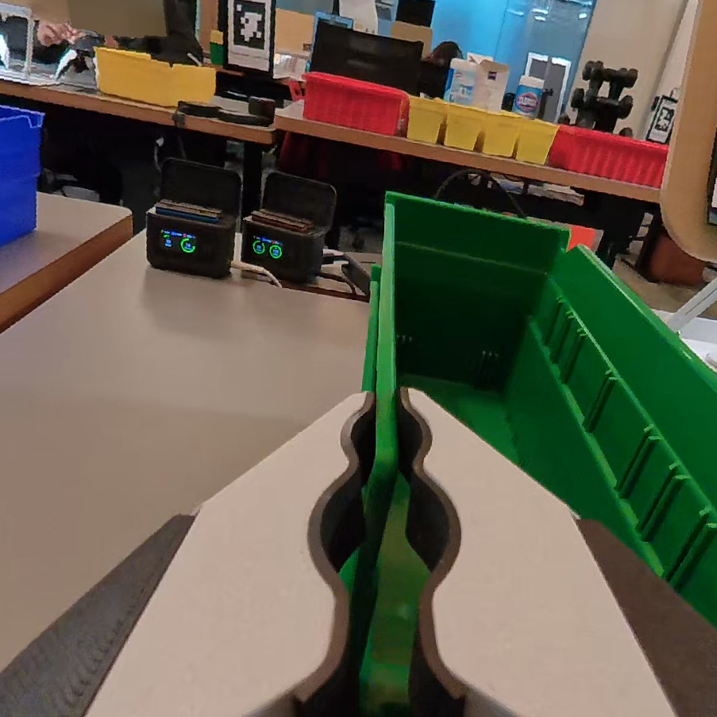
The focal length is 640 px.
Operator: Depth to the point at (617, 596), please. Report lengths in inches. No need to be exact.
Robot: Roughly 3 in from the viewpoint.
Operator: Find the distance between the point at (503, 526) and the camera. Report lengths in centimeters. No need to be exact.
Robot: Around 9 cm.
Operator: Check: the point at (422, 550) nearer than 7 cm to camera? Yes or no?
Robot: no
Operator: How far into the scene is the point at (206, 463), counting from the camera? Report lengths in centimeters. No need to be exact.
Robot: I'd estimate 35 cm.
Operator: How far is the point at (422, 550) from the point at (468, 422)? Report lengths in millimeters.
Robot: Straight line: 246 mm.
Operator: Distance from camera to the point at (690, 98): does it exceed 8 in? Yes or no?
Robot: yes
